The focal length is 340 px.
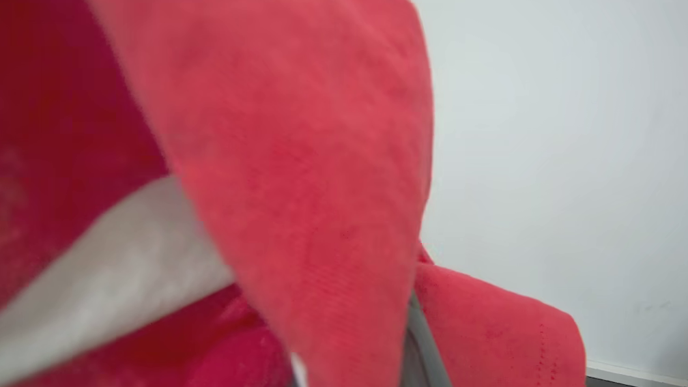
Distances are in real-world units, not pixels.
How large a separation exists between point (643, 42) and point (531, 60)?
0.368 feet

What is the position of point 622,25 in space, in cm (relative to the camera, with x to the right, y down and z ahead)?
(29.4, -18.0, 33.6)

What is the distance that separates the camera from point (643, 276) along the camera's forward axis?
16.18 inches

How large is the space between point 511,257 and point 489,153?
0.18 meters

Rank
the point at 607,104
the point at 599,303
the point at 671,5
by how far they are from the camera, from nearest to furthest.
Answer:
1. the point at 671,5
2. the point at 607,104
3. the point at 599,303

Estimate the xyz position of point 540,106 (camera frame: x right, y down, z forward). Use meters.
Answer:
(0.248, -0.112, 0.412)

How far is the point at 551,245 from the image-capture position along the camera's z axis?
471 millimetres

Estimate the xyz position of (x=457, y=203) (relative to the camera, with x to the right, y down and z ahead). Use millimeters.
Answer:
(186, 16, 534)

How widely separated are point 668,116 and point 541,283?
29.0 cm

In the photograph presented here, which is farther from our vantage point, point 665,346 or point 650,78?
point 665,346

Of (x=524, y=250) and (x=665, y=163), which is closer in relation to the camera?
(x=665, y=163)

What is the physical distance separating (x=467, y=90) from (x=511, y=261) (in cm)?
28.0

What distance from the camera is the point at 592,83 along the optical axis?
371mm

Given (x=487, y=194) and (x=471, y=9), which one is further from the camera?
(x=487, y=194)

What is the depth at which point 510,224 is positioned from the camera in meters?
0.49

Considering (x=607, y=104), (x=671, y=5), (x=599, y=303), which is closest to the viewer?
(x=671, y=5)

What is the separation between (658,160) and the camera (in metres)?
0.36

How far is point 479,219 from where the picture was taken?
1.714 ft

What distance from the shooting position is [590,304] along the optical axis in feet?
1.54

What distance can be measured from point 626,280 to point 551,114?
0.874 feet

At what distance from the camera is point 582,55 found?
367 millimetres

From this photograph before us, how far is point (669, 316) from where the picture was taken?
1.337 ft

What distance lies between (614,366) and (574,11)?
54.3cm
